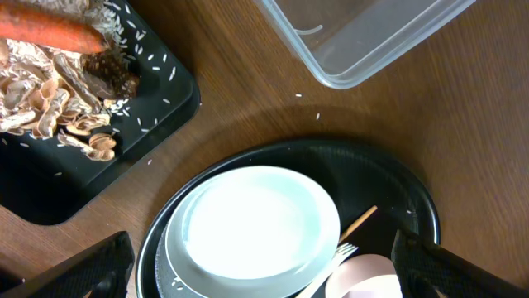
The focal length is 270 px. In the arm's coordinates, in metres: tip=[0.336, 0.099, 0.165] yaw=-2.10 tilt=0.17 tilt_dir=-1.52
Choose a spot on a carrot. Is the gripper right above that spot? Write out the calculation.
Carrot: at (30, 26)
Going straight down, the gripper lands at: (238, 119)
Gap right in the picture ~ -0.139 m
Gap up in the picture ~ 0.077 m
Picture right, in the arm's axes = (cos(yaw), sin(yaw)) = (cos(-2.10), sin(-2.10)) = (-0.505, -0.863)
Picture up, in the arm's axes = (-sin(yaw), cos(yaw)) = (0.863, -0.505)
Move = gap right * picture right + gap up * picture up = -0.139 * (-0.505, -0.863) + 0.077 * (0.863, -0.505) = (0.137, 0.081) m
New position = tip + move = (0.336, 0.099) + (0.137, 0.081) = (0.473, 0.180) m
Distance to move = sqrt(0.137**2 + 0.081**2) = 0.159 m
Lined up (within 0.02 m)? 0.159 >= 0.02, so no
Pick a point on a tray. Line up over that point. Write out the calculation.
Tray: at (43, 197)
Going straight down, the gripper lands at: (238, 119)
Gap right in the picture ~ -0.183 m
Gap up in the picture ~ -0.065 m
Picture right, in the arm's axes = (cos(yaw), sin(yaw)) = (cos(-2.10), sin(-2.10)) = (-0.505, -0.863)
Picture up, in the arm's axes = (-sin(yaw), cos(yaw)) = (0.863, -0.505)
Move = gap right * picture right + gap up * picture up = -0.183 * (-0.505, -0.863) + (-0.065) * (0.863, -0.505) = (0.036, 0.191) m
New position = tip + move = (0.336, 0.099) + (0.036, 0.191) = (0.372, 0.290) m
Distance to move = sqrt(0.036**2 + 0.191**2) = 0.194 m
Already lined up (within 0.02 m)? 0.194 >= 0.02, so no
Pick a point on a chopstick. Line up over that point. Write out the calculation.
Chopstick: at (359, 222)
Going straight down, the gripper lands at: (238, 119)
Gap right in the picture ~ 0.140 m
Gap up in the picture ~ -0.129 m
Picture right, in the arm's axes = (cos(yaw), sin(yaw)) = (cos(-2.10), sin(-2.10)) = (-0.505, -0.863)
Picture up, in the arm's axes = (-sin(yaw), cos(yaw)) = (0.863, -0.505)
Move = gap right * picture right + gap up * picture up = 0.140 * (-0.505, -0.863) + (-0.129) * (0.863, -0.505) = (-0.182, -0.056) m
New position = tip + move = (0.336, 0.099) + (-0.182, -0.056) = (0.154, 0.043) m
Distance to move = sqrt((-0.182)**2 + (-0.056)**2) = 0.190 m
Already lined up (within 0.02 m)? 0.190 >= 0.02, so no
